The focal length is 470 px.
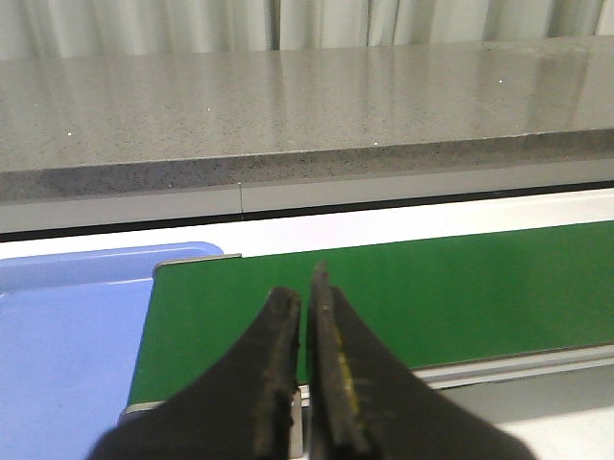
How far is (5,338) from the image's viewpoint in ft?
1.44

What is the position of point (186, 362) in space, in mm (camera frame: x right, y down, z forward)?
(-84, 107, 328)

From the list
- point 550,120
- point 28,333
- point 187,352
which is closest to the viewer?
point 187,352

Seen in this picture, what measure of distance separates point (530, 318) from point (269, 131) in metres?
0.41

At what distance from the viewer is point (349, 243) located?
1.867 ft

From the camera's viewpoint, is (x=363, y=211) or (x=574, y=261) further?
(x=363, y=211)

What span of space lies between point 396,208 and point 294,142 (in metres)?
0.17

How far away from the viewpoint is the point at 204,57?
103.8cm

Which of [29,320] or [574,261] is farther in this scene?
[29,320]

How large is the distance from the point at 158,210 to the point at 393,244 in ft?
1.03

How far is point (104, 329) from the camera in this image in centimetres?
44.7

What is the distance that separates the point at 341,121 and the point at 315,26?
50.5cm

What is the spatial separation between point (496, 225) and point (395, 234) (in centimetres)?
12.9

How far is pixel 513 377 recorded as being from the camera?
335 mm

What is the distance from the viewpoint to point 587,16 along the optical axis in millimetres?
1141

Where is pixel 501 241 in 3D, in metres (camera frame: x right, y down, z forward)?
(0.183, 0.031, 0.446)

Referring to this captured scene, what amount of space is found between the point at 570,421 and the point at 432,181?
340 millimetres

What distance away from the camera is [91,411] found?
0.37 metres

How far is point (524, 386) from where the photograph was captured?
377 mm

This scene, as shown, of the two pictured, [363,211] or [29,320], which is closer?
[29,320]

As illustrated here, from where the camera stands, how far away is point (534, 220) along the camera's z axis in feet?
1.97

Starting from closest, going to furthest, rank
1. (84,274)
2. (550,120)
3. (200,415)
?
(200,415), (84,274), (550,120)

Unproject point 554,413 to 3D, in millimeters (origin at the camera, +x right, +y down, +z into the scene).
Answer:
(189, 157, 363)
